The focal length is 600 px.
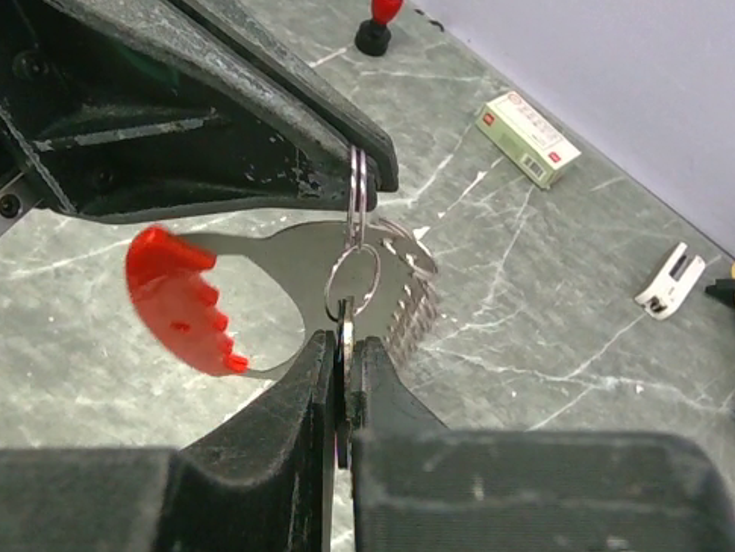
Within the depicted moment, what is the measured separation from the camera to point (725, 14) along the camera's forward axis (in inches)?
23.45

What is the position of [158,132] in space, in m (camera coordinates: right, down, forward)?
(-0.048, -0.033, 0.137)

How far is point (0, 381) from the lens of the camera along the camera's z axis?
414mm

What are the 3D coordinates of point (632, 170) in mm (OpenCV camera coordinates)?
(339, -135, 756)

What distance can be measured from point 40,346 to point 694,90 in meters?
0.69

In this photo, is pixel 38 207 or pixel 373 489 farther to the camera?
pixel 38 207

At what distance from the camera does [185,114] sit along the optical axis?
135mm

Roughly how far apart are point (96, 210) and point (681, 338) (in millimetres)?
623

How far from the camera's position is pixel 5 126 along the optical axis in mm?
138

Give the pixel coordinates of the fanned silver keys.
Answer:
(408, 297)

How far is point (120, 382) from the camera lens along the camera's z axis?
1.435 feet

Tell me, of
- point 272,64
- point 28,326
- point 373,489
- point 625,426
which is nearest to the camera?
point 373,489

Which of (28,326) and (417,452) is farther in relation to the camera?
(28,326)

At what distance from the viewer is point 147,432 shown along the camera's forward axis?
1.396 ft

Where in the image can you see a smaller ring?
(352, 279)

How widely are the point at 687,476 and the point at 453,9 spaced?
32.81 inches

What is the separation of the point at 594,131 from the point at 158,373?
1.975 feet

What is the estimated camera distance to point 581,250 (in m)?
0.65

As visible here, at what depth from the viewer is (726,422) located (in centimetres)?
58.4

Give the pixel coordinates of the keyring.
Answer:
(356, 191)
